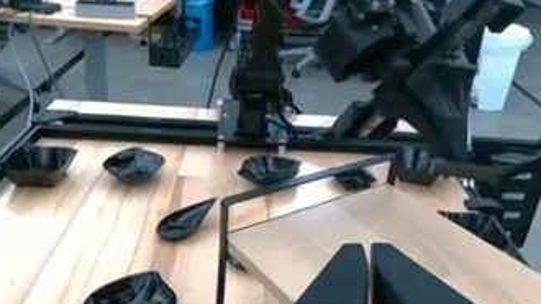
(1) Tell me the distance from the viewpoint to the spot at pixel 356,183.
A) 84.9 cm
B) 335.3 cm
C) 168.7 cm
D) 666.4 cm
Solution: A) 84.9 cm
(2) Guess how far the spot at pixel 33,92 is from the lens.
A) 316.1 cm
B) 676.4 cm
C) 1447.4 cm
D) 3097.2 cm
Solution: A) 316.1 cm
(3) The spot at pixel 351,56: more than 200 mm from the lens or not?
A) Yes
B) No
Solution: A) Yes
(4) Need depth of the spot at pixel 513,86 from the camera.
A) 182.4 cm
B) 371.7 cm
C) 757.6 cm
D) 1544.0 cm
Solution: B) 371.7 cm
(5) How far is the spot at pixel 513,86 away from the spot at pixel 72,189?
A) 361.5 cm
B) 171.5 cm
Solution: A) 361.5 cm
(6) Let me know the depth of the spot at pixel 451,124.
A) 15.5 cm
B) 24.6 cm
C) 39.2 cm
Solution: C) 39.2 cm
